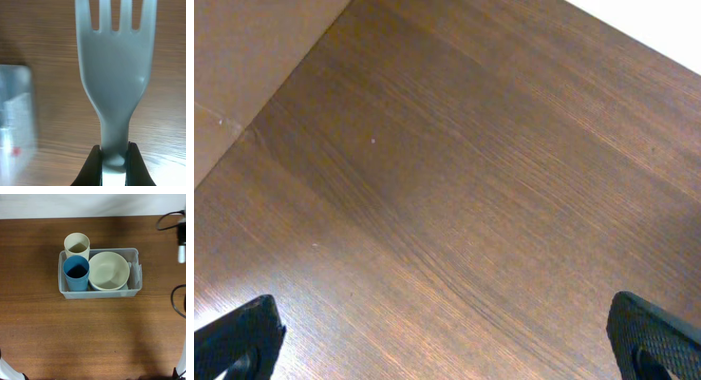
Prompt: i need the depth for pixel x=8, y=91
(in centimetres) Answer in JSON.
Response: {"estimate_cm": 23.0}

Prompt: So how far away from us is pixel x=90, y=159 in this picture (centimetres)? Answer in JSON.
Response: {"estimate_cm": 7.5}

Prompt: Please report the distance between the lens and pixel x=163, y=80. (in centimetres) Answer in JSON.
Response: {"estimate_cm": 26.2}

Prompt: Need to know the nearer one: pixel x=18, y=116 or pixel x=21, y=43. Answer in JSON.
Response: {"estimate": "pixel x=18, y=116"}

Prompt: i need the depth for pixel x=70, y=163
(in centimetres) Answer in JSON.
Response: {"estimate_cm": 32.3}

